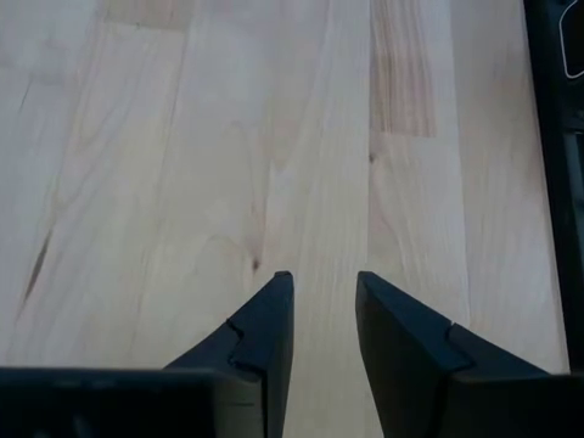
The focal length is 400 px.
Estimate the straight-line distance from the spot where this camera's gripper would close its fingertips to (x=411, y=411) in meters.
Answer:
0.05

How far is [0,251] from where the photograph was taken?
0.15 m

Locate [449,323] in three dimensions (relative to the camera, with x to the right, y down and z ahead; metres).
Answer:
(0.029, 0.019, 0.073)

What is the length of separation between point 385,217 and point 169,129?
0.11 m

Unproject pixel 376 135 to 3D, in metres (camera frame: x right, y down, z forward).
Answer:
(0.042, -0.041, 0.197)

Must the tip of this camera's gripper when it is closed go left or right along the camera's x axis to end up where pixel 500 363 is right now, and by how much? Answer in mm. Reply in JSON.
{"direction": "right", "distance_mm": 25}

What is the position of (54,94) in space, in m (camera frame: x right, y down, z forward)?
(-0.109, -0.057, 0.176)

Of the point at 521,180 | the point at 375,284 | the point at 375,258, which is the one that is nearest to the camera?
the point at 375,284

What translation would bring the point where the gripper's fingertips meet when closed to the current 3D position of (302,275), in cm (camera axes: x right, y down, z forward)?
(-0.2, 0.4, 6.1)

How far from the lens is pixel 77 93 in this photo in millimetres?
178

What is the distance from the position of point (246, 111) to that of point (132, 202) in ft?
0.22

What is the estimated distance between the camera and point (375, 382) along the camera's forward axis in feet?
0.26

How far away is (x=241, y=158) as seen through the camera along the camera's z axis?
18.1cm

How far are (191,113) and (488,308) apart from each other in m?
0.16

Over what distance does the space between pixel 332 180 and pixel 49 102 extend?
0.440ft

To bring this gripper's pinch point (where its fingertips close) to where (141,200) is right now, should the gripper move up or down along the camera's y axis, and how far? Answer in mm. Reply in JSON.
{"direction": "up", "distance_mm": 28}

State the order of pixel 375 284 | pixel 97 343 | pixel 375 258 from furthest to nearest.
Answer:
pixel 375 258
pixel 97 343
pixel 375 284

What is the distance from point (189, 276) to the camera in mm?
162

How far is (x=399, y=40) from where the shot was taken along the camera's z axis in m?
0.22

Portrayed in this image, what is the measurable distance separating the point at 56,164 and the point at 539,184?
233 mm

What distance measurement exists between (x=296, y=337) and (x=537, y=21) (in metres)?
0.23

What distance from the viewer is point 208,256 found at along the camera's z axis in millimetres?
166

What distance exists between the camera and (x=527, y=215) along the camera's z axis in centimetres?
19.8

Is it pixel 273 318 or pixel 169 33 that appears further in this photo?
pixel 169 33

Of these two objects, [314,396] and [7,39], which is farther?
[7,39]

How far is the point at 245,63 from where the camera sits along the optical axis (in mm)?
196
